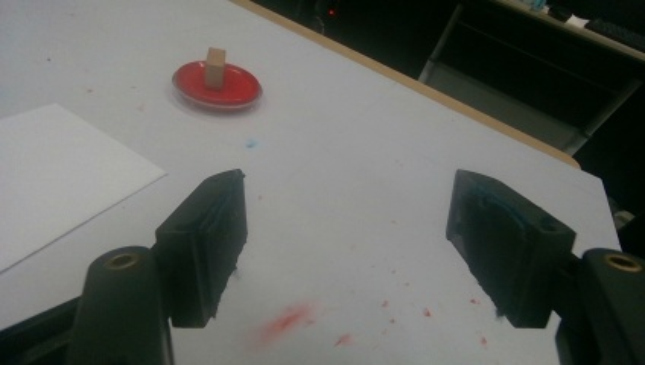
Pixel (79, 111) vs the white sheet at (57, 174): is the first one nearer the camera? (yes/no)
no
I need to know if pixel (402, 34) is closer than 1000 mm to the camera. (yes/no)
no
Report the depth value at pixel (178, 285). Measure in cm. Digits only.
6.9
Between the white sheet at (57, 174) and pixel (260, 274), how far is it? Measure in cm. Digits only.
14.2
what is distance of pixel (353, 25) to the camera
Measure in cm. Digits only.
176.5
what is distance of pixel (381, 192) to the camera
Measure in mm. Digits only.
274
